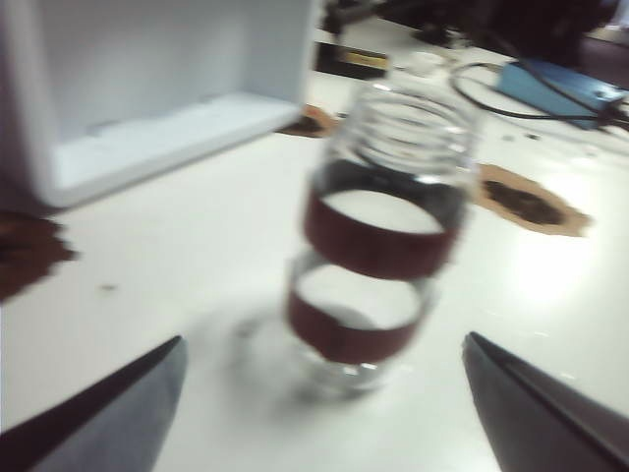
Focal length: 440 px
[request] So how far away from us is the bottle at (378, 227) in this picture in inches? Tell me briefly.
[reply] Roughly 6.3 inches.
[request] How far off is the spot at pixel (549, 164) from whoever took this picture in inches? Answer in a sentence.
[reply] The depth is 17.6 inches.
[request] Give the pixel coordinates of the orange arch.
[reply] I'd need a view that shows the orange arch, and this one doesn't.
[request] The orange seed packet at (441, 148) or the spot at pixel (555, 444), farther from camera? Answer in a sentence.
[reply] I can't tell, because I don't see any orange seed packet.
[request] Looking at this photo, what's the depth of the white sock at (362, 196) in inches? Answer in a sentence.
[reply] The camera can't see the white sock from here.
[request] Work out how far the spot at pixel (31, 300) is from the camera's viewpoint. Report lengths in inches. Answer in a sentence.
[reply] I'd estimate 9.6 inches.
